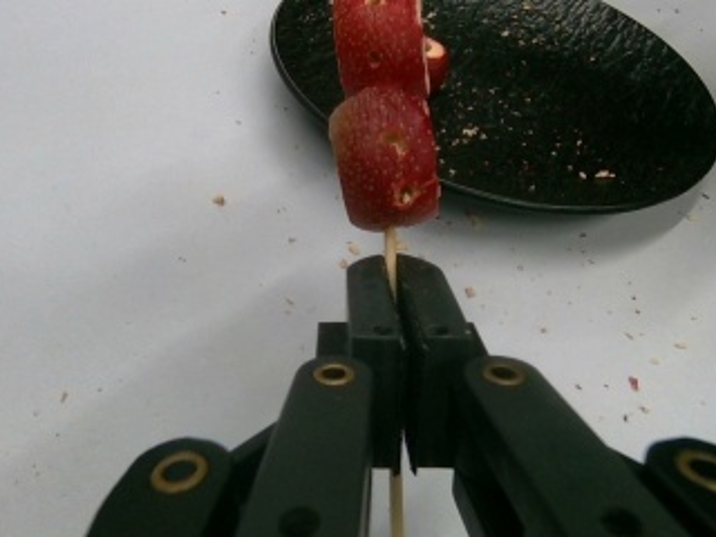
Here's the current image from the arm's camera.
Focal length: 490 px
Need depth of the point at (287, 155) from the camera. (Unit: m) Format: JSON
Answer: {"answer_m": 0.200}
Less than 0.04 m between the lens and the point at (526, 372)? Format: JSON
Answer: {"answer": false}
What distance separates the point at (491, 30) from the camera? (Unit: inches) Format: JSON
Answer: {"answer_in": 10.7}
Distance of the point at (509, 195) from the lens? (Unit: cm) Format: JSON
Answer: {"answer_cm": 17.1}
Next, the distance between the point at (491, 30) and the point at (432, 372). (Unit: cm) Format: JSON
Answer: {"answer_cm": 25.4}
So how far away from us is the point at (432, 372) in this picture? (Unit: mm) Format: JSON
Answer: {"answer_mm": 76}
